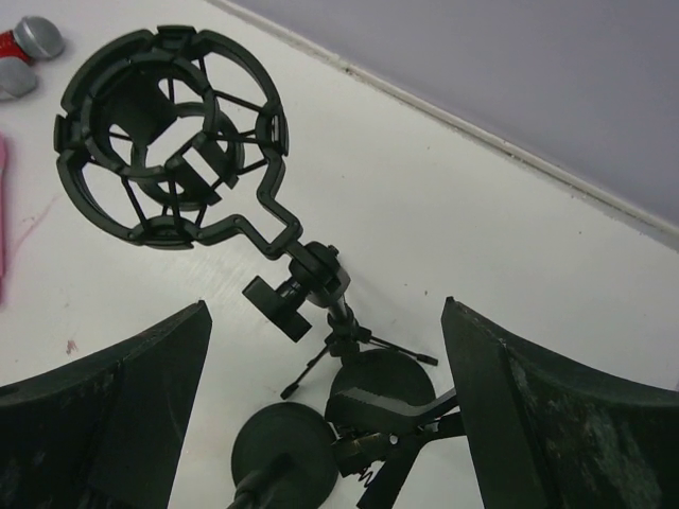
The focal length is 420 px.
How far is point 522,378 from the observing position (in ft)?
0.274

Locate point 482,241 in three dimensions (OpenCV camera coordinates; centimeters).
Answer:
(16.0, -1.8, 47.7)

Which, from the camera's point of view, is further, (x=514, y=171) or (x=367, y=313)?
(x=514, y=171)

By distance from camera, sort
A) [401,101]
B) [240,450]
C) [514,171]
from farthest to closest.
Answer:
[401,101] > [514,171] > [240,450]

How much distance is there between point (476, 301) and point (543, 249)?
99mm

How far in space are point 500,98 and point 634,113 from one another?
0.134m

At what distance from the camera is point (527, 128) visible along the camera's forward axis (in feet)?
1.596

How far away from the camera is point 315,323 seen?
462 millimetres

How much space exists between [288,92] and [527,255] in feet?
1.188

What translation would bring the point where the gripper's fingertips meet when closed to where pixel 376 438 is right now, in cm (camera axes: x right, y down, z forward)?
(2.0, 5.6, 2.3)

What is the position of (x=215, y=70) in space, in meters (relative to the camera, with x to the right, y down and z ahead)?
(-0.172, -0.254, 0.563)

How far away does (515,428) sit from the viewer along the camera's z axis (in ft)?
0.287

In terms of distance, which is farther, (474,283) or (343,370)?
(474,283)

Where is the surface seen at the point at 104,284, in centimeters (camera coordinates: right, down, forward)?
(-28.1, 3.3, 48.8)

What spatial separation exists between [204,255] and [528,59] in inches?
15.95

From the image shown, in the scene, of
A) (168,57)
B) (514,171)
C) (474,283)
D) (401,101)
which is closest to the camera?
(168,57)

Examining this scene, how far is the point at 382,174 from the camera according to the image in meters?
0.507

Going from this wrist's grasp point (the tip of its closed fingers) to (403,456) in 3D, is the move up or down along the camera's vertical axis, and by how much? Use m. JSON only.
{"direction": "down", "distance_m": 0.061}

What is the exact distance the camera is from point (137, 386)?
0.314ft

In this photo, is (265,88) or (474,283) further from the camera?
(474,283)

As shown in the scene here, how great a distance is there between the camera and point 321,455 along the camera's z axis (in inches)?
16.09

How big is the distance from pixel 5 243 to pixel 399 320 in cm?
49.0

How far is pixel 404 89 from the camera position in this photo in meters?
0.538

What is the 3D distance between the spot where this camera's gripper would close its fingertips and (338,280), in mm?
20

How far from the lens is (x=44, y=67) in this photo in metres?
0.581

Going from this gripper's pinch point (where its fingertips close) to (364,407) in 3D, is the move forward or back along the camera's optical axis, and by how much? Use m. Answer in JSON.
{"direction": "forward", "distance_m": 0.026}

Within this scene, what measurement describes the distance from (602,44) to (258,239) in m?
0.363
